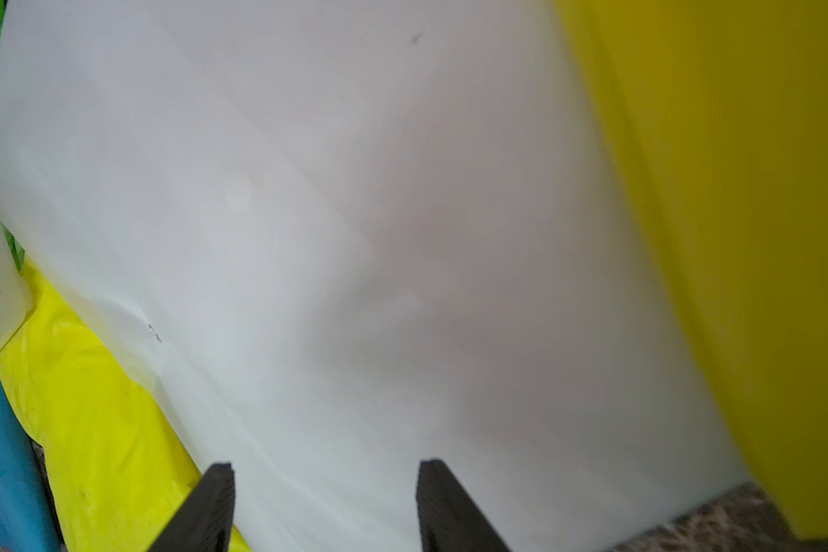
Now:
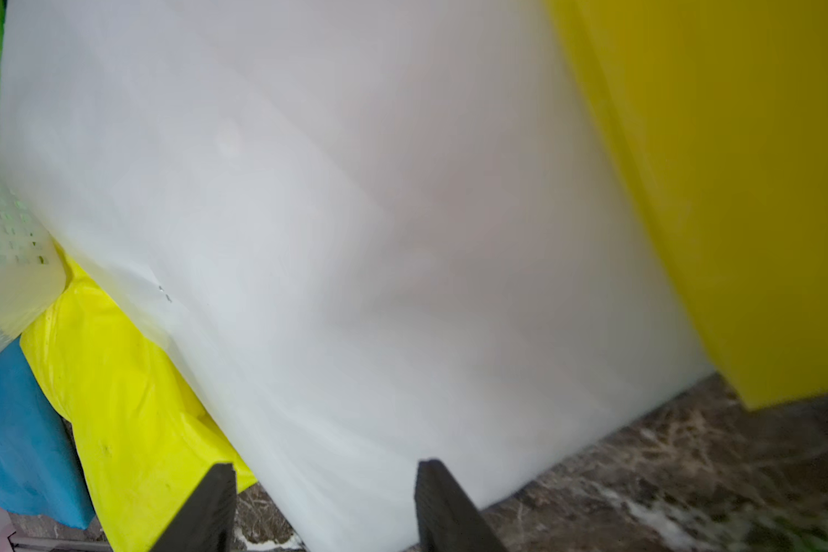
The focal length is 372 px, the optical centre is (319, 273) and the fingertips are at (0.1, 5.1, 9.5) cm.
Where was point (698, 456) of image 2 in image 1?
out of view
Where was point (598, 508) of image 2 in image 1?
out of view
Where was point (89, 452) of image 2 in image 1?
[62, 493]
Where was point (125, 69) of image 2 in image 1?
[129, 109]
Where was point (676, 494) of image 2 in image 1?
out of view
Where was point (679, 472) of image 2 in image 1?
out of view
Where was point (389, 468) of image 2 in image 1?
[390, 542]
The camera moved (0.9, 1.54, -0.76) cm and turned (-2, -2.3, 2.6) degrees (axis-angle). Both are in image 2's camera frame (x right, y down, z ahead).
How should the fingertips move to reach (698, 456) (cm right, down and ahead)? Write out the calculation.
Same point in image 1: out of view, so can't triangulate
Depth by eye: about 11.7 cm
Right of the camera: about 12.0 cm
Down from the camera: about 5.4 cm
Offset = (right, down, depth) - fingertips = (12.0, 5.4, 11.7) - (0.1, 5.1, 9.5) = (11.9, 0.3, 2.2) cm
If I closed now, would that point be between the fingertips? no
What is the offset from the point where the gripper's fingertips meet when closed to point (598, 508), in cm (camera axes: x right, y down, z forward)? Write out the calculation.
Same point in image 1: out of view, so can't triangulate
Depth by eye: about 13.6 cm
Right of the camera: about 10.2 cm
Down from the camera: about 8.0 cm
Offset = (right, down, depth) - fingertips = (10.2, 8.0, 13.6) - (0.1, 5.1, 9.5) = (10.1, 2.9, 4.1) cm
If I closed now, would that point be between the fingertips? no
